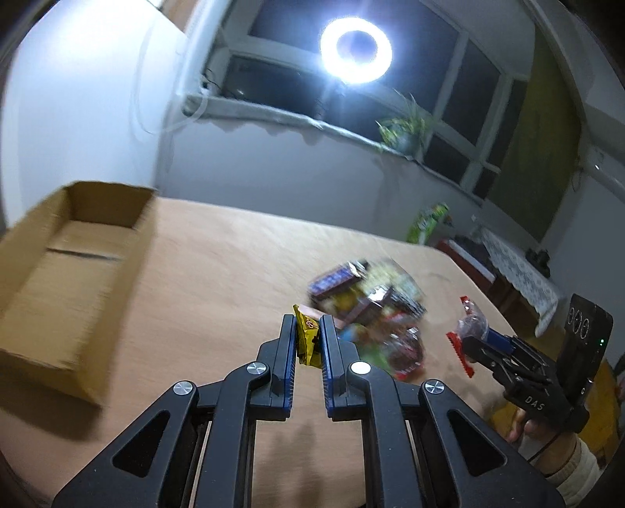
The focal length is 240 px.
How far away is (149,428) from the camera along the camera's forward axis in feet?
0.145

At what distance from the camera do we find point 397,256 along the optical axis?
47.5 centimetres

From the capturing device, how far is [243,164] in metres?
0.742

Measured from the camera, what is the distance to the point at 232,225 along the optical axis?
14.39 inches

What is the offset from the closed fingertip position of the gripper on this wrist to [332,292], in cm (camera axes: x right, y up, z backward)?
(2.7, -0.2, -14.2)

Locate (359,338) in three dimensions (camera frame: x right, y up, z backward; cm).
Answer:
(5.1, -7.7, -22.6)

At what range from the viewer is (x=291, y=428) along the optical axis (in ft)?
0.493

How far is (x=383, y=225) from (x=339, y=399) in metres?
1.042

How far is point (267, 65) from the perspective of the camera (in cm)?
109.8

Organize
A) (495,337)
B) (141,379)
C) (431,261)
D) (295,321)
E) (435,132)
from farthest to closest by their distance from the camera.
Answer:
(435,132)
(431,261)
(495,337)
(141,379)
(295,321)

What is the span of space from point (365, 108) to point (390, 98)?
0.212 meters

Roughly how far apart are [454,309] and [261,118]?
748 mm

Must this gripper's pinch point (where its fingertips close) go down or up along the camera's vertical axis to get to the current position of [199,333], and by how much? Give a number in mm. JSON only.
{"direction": "down", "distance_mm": 31}

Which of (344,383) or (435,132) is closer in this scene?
(344,383)

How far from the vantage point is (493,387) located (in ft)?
0.760

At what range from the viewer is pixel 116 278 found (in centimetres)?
13.2

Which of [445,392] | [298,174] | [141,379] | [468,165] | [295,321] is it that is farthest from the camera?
[468,165]

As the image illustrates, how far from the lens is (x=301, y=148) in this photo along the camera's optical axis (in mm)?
760

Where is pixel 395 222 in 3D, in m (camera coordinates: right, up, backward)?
(0.398, 0.175, -1.045)

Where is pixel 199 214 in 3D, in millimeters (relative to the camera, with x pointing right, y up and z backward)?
(-178, 75, -358)

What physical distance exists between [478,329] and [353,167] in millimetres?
775

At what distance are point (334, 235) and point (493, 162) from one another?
225.4 centimetres

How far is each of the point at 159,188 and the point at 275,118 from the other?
0.465 m

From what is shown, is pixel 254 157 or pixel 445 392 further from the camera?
pixel 254 157

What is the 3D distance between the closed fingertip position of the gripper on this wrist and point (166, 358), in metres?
0.129

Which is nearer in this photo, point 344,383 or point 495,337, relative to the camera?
point 344,383

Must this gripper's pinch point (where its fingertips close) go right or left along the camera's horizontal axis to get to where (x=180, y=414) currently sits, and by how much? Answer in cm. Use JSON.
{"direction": "left", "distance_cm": 3.6}
